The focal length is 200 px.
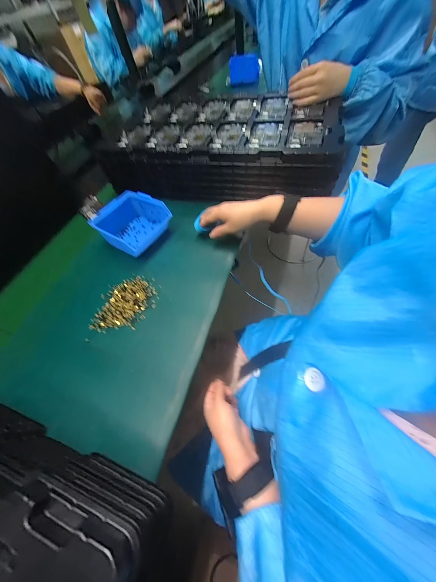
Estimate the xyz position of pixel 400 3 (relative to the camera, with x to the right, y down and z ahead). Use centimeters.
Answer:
(36.6, -57.6, 39.7)

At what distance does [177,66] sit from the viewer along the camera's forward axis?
114.5cm

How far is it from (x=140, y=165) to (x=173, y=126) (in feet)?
0.475

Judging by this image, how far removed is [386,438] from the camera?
0.388 ft

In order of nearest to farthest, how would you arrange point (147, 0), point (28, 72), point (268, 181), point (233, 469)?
point (233, 469) < point (268, 181) < point (28, 72) < point (147, 0)

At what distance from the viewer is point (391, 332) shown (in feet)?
0.505

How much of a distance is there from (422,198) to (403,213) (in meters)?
0.014

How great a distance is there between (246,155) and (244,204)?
0.387 ft

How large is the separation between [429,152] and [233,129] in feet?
4.673

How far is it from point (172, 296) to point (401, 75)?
2.445 ft

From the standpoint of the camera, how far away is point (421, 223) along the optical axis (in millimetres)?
162

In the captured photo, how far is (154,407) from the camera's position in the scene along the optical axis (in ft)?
0.937

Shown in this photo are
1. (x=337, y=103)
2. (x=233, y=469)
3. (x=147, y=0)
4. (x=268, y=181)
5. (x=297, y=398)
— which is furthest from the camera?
(x=147, y=0)

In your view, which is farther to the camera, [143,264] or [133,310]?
[143,264]

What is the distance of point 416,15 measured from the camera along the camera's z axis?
1.318 ft

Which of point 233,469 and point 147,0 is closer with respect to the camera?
point 233,469

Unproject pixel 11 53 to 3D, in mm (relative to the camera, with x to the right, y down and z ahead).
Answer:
(-989, -1138, 949)

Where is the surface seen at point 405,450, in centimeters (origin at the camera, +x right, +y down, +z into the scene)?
(10.6, 9.0, 11.2)

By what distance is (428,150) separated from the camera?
1127mm

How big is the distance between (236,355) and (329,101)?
0.653m

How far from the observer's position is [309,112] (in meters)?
0.470

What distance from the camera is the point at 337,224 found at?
30.0 centimetres

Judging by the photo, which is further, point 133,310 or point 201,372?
point 201,372
